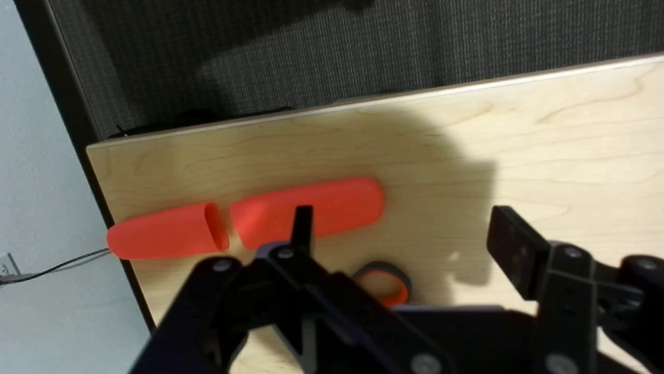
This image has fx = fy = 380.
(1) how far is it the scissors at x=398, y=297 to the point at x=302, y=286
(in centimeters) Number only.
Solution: 22.4
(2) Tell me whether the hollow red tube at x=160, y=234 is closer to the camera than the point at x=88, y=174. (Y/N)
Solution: Y
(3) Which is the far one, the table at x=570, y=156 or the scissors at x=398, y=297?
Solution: scissors
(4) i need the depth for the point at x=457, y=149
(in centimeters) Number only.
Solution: 26.0
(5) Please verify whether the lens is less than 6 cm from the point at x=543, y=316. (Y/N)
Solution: N
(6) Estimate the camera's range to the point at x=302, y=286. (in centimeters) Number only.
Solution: 9.6
